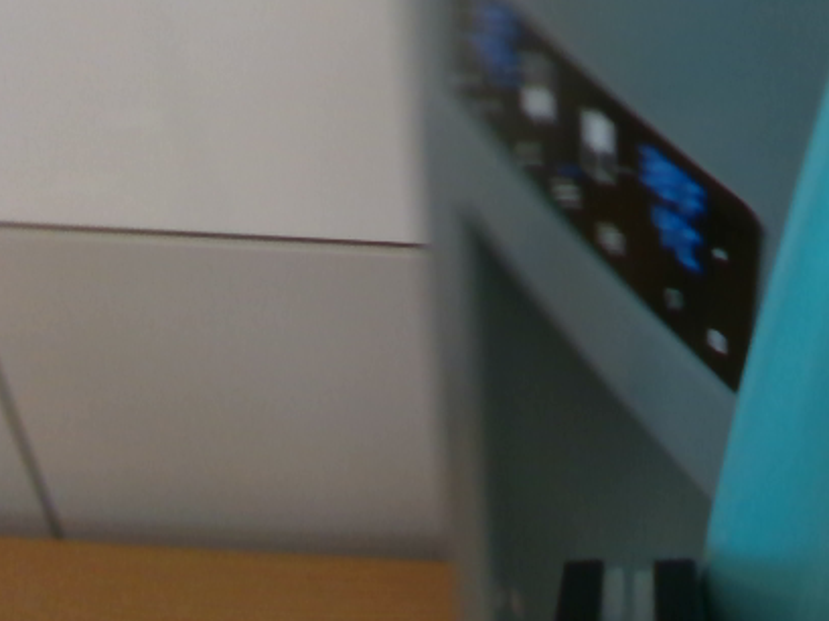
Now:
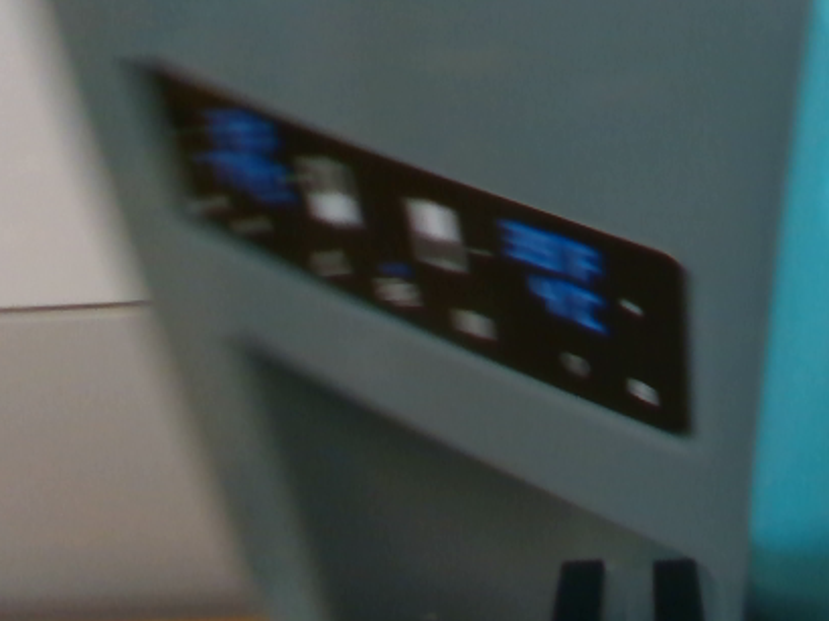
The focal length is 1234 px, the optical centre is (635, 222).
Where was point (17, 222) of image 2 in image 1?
[186, 147]
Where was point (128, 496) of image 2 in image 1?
[239, 425]
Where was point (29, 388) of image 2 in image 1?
[166, 310]
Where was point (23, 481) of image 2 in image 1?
[143, 401]
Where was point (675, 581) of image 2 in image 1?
on the gripper
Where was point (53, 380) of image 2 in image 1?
[190, 304]
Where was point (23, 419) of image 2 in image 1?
[155, 339]
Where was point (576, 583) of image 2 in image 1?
on the gripper
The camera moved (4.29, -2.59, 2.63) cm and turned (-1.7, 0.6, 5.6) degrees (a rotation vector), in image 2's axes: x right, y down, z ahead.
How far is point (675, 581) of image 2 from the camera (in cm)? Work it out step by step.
In image 1: it moves with the camera, so can't triangulate
Depth ≈ 14.2 cm
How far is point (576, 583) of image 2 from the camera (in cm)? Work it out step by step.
In image 1: it moves with the camera, so can't triangulate
Depth ≈ 14.3 cm
